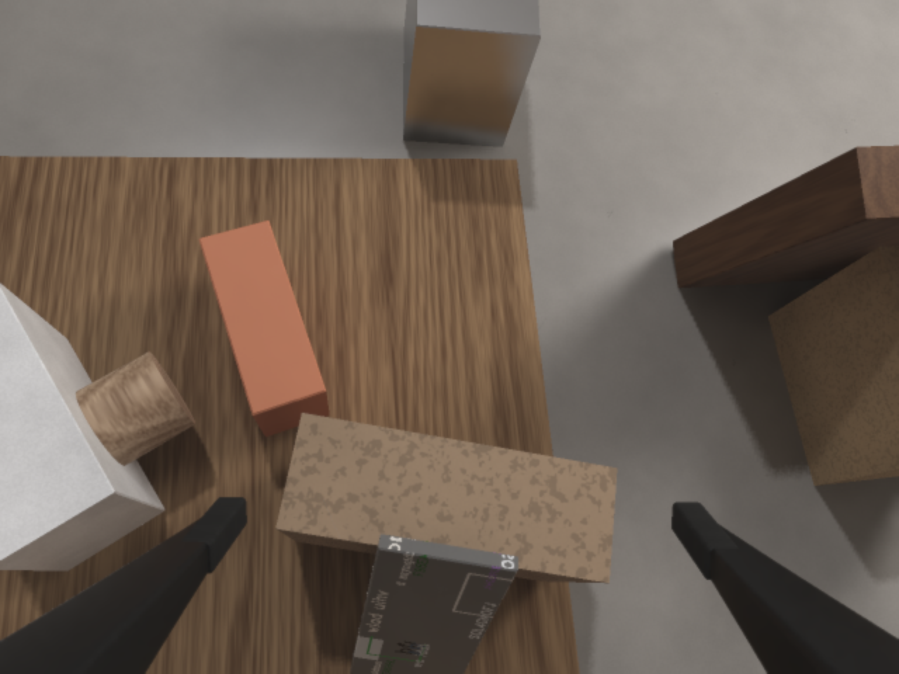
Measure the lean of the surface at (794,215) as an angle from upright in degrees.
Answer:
0°
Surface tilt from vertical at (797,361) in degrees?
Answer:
0°
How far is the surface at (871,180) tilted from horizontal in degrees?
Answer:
13°
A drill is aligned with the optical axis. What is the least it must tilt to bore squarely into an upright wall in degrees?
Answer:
70°
